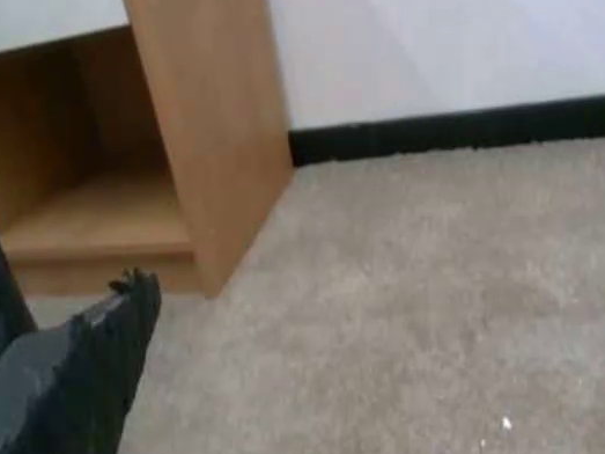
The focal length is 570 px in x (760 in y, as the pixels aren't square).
Q: Depth to the surface at <529, 7>, please. Measure in centimetres. Leave out the unit.
A: 80.3
Q: So how far away from us is the surface at <426, 442> in this picture? Measure in centimetres. Leave out the unit.
A: 49.0
Q: Quick one: the surface at <203, 371> nearer the lens than the surface at <68, 168>? Yes or no?
A: Yes
Q: How far is the surface at <434, 405> from me, looking through this camera? Measure in centimetres. Leave out the unit.
A: 52.1
